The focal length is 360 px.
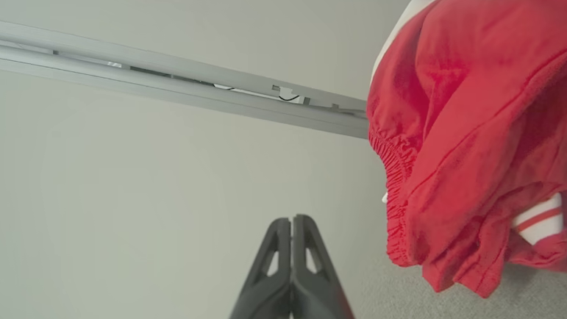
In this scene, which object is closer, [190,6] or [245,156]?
[190,6]

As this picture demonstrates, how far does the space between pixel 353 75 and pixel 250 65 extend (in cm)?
17.9

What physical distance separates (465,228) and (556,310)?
0.059 meters

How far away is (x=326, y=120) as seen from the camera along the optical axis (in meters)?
0.679

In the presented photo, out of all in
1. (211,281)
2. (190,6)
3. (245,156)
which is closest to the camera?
(190,6)

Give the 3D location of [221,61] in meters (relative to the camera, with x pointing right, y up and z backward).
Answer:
(-0.104, 0.165, -0.634)

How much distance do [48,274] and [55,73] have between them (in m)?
0.492

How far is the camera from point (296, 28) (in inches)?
24.08

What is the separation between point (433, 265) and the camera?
0.717 ft

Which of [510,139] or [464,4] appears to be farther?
[464,4]

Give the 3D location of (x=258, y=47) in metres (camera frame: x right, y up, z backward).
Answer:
(-0.041, 0.186, -0.625)

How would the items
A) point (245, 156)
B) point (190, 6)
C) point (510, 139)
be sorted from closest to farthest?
point (510, 139), point (190, 6), point (245, 156)

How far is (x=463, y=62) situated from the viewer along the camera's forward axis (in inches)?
7.99

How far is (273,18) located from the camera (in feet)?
1.985

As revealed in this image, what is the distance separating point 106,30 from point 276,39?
27.5 cm

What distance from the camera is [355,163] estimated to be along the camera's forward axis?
2.328ft

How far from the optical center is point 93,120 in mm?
664

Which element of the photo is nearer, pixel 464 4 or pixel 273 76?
pixel 464 4

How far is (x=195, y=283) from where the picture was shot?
850 mm

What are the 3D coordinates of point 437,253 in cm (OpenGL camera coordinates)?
(8.9, -5.4, -20.3)

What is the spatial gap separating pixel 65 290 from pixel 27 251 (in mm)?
131

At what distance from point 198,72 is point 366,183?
1.250 ft

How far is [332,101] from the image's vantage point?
66.7cm
